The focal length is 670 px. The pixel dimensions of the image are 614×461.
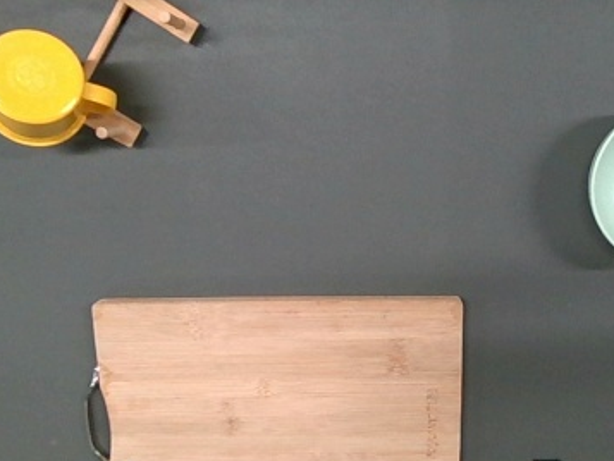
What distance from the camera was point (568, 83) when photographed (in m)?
0.551

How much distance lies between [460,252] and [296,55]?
22.1cm

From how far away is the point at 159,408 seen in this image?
62.7 centimetres

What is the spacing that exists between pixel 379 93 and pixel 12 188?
331mm

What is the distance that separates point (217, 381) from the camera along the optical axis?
2.021ft

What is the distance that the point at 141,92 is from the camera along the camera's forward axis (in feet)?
1.929

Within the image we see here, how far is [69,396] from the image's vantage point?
2.121 feet

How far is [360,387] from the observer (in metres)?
0.604

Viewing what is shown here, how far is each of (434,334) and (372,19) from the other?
0.277 metres

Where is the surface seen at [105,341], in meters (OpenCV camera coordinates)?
(-0.180, 0.101, 0.620)

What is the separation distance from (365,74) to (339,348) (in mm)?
241

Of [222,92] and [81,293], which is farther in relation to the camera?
[81,293]

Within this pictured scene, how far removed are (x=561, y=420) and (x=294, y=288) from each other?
282 mm

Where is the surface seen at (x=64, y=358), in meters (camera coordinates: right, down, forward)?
(-0.223, 0.119, 0.640)

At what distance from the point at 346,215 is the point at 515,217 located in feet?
0.490

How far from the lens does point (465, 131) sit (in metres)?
0.567

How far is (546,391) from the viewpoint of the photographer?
601mm

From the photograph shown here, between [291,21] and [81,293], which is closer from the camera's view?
[291,21]

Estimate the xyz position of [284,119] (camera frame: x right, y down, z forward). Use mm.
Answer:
(-18, -95, 580)

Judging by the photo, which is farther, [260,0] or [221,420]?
[221,420]

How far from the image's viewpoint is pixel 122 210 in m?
0.609
